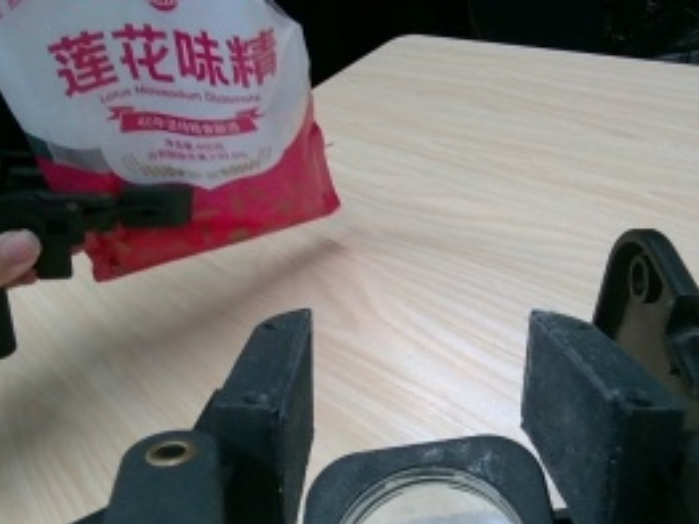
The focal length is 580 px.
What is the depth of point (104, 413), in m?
0.346
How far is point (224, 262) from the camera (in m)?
0.428
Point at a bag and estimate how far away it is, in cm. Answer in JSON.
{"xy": [155, 86], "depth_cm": 27.2}
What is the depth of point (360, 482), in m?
0.178
